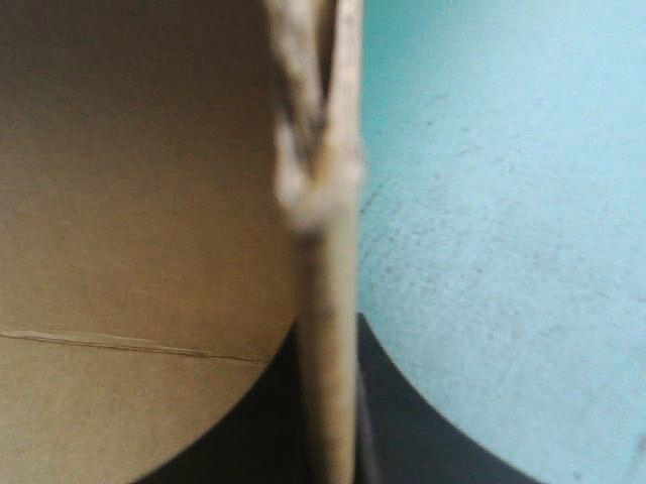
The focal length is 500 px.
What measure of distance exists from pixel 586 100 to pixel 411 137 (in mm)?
114

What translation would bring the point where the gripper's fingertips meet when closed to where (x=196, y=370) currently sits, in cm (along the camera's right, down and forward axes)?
(-7.1, 5.2, 15.4)

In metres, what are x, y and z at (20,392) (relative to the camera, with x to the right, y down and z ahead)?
(-0.170, 0.098, 0.284)

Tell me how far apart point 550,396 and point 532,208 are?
0.107 metres

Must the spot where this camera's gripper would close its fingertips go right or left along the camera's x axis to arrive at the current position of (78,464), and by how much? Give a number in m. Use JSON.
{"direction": "left", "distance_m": 0.131}

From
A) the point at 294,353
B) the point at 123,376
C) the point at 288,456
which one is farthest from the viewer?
the point at 123,376

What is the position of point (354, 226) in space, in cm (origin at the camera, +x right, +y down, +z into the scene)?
(2.0, 0.5, 29.8)

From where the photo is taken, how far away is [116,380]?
0.916 ft

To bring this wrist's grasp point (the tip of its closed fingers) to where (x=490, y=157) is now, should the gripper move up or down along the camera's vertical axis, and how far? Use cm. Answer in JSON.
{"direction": "up", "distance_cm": 7.1}

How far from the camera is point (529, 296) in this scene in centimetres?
28.5

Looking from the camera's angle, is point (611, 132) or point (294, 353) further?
point (611, 132)

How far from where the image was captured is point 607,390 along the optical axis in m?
0.265

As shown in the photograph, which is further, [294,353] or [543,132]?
[543,132]

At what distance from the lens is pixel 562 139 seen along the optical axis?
0.315 metres

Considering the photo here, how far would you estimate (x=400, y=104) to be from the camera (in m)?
0.336

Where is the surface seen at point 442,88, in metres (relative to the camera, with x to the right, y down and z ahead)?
(0.081, -0.088, 0.337)

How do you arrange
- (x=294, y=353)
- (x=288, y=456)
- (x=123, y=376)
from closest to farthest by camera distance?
(x=288, y=456), (x=294, y=353), (x=123, y=376)

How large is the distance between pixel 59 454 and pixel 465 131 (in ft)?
0.993

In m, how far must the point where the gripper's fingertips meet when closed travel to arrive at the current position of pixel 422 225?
0.195

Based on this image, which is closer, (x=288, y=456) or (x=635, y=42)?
(x=288, y=456)

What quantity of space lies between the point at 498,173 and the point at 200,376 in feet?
0.700

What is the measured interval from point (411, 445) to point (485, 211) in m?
0.254

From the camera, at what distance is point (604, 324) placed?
0.276 m

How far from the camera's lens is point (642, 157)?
1.002 feet

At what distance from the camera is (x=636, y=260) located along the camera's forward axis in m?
0.285

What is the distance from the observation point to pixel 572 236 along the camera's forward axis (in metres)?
0.294

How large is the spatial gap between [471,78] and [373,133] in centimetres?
7.7
